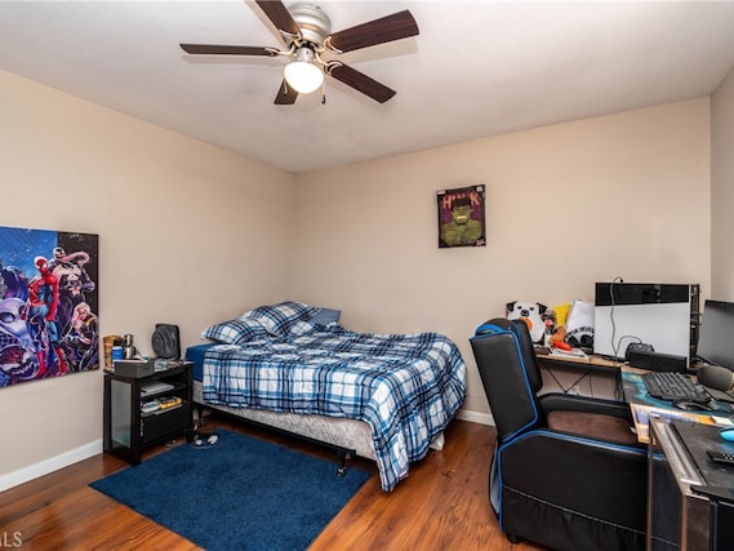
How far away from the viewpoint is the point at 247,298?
3.98 m

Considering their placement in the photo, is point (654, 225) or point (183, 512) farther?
point (654, 225)

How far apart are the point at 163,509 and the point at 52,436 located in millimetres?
1119

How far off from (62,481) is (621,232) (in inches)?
175

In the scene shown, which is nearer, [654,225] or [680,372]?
[680,372]

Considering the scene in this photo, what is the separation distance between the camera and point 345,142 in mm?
3523

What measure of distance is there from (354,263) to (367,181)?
0.96m

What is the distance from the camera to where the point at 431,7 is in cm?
174

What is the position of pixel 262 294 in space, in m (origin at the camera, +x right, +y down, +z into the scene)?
(-1.24, 0.23, 4.19)

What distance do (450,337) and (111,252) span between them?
121 inches

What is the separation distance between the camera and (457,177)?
3590 millimetres

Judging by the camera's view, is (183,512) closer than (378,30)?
No

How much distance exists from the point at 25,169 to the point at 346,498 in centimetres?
298

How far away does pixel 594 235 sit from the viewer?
9.99ft

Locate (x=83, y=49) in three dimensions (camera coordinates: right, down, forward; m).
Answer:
(-1.65, -1.31, 2.02)

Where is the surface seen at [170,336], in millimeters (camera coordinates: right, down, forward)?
(-1645, 507, 2945)

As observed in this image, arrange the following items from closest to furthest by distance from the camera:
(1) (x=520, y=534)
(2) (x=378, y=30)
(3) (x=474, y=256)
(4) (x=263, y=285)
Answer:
(2) (x=378, y=30), (1) (x=520, y=534), (3) (x=474, y=256), (4) (x=263, y=285)

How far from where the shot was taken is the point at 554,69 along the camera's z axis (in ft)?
7.54

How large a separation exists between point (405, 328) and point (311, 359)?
4.42 ft

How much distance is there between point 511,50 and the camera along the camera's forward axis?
2.10 metres

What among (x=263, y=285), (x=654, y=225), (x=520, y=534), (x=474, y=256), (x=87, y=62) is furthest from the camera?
(x=263, y=285)

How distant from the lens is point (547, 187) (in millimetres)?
3215

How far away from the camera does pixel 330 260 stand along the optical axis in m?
4.36
